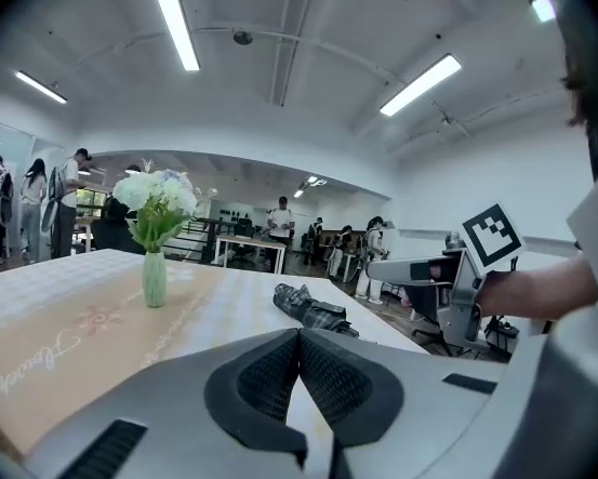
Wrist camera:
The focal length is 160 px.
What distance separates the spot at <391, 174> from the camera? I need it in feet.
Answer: Its depth is about 11.7 ft.
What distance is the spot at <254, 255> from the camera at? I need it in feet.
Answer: The depth is 15.2 ft.
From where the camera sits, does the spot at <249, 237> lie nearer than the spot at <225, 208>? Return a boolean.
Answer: true
